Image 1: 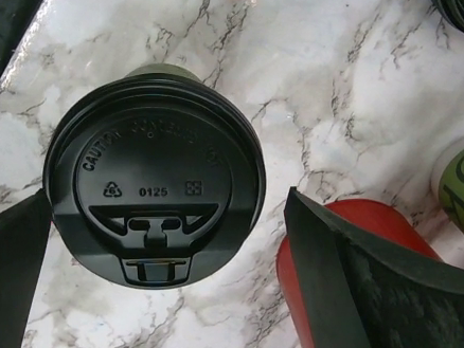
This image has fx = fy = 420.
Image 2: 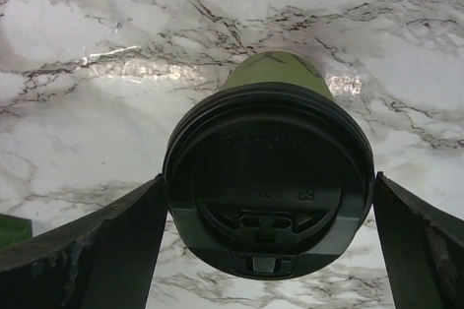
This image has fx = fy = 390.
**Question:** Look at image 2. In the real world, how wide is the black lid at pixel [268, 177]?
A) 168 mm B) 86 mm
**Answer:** B)

